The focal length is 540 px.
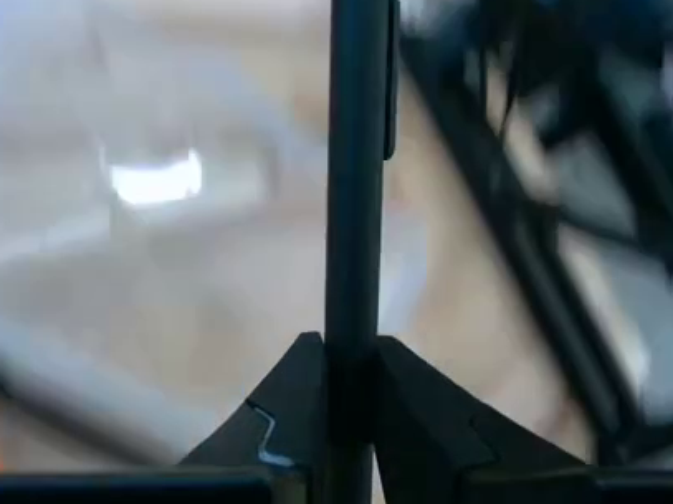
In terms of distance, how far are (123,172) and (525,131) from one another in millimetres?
457

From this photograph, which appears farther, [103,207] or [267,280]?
[267,280]

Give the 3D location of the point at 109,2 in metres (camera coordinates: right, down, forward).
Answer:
(-0.128, -0.141, 0.296)

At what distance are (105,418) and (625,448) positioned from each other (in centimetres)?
43.3

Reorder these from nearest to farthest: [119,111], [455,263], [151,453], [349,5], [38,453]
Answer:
1. [349,5]
2. [38,453]
3. [151,453]
4. [119,111]
5. [455,263]

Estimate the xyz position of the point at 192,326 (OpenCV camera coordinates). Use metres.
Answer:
(-0.071, 0.037, 0.259)

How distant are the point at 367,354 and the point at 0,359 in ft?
0.564

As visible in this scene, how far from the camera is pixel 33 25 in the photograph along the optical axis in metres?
0.259

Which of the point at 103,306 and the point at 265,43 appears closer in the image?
the point at 103,306

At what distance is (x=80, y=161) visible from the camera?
0.250 meters

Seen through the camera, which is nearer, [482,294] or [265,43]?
[265,43]

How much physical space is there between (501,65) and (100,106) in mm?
422

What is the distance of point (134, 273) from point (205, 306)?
39 millimetres

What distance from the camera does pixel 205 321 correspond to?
0.265 meters

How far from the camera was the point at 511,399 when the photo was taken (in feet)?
1.365

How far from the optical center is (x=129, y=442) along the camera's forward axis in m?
0.219

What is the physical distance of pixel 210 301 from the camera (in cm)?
27.1

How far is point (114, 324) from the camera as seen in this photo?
0.767 feet

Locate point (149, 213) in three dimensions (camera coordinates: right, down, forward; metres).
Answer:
(-0.095, -0.019, 0.266)

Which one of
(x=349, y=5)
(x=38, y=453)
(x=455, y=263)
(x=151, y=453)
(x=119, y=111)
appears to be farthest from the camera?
(x=455, y=263)

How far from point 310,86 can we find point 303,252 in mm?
134

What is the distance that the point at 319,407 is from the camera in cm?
7.4

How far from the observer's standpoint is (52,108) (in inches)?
9.86
